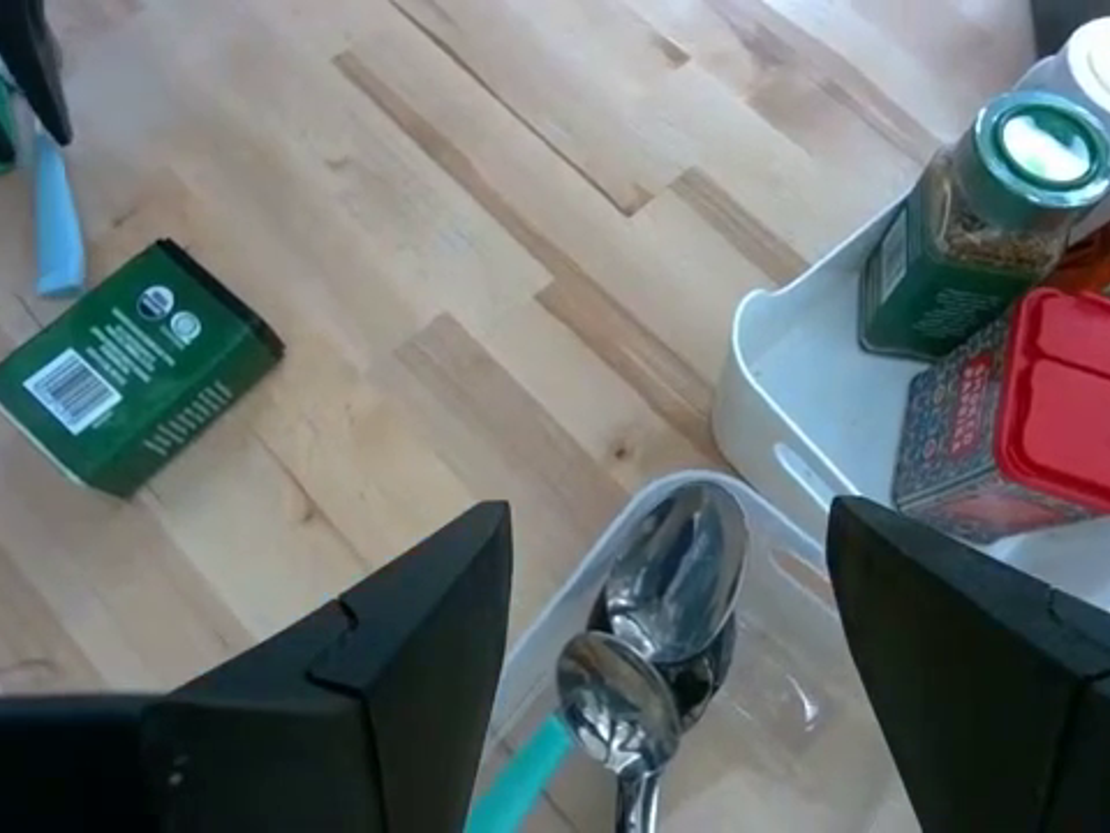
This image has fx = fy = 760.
The longest side of the green-lidded jar @ (x=972, y=244) is approximately 10.7cm.
